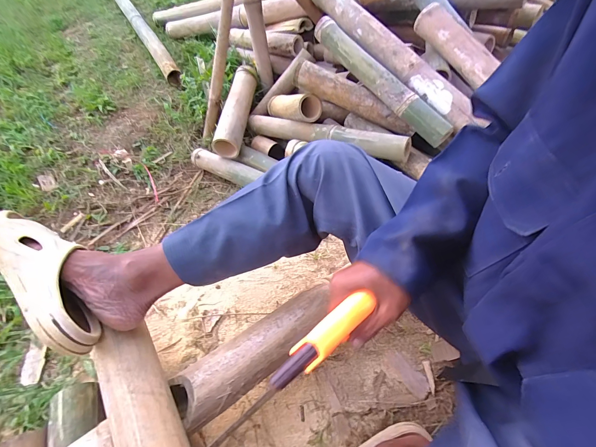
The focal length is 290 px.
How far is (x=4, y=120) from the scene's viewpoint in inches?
43.50

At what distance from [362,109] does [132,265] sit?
677 millimetres

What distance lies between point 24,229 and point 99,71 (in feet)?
4.099

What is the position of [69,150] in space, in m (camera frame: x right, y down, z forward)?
(-0.836, -0.268, 1.049)

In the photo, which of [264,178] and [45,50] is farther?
[45,50]

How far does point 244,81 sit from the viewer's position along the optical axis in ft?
3.302

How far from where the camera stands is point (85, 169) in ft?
3.234

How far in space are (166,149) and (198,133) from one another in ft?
0.433

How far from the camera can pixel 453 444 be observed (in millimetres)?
283

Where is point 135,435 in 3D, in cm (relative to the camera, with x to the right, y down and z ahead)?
(-20.2, 26.4, 35.7)

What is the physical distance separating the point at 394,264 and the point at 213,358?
0.342 meters

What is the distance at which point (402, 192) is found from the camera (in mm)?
436

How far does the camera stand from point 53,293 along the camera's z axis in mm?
383

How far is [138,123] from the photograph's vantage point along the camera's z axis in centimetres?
108.4

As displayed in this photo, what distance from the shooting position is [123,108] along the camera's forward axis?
1.153 meters

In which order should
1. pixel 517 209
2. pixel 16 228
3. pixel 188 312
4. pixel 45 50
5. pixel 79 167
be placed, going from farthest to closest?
1. pixel 45 50
2. pixel 79 167
3. pixel 188 312
4. pixel 16 228
5. pixel 517 209

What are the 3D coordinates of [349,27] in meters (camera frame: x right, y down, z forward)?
(0.148, -0.562, 0.823)

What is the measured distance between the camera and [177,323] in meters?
0.661

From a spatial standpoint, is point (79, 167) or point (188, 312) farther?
point (79, 167)

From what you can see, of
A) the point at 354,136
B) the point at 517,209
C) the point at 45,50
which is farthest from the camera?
the point at 45,50

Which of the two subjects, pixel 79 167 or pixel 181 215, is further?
pixel 79 167

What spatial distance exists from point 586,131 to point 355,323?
0.237 m

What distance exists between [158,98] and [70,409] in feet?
3.463
